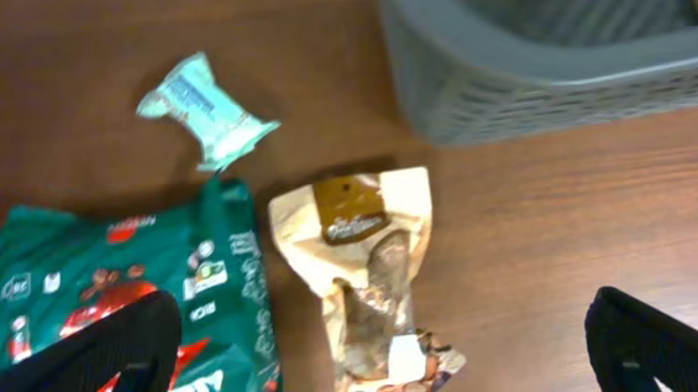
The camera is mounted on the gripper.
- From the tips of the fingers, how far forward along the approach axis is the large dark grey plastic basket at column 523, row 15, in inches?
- About 16.1 in, forward only.
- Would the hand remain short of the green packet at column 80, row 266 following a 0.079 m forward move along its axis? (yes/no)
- yes
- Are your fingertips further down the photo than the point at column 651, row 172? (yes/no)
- Yes.
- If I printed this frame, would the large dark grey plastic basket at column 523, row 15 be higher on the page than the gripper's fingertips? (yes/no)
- Yes.
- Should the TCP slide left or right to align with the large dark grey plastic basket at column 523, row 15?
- Looks like right.
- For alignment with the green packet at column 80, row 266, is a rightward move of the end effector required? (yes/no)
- no
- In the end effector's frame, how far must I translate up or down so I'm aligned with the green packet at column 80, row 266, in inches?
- You'd move 5.3 in down.
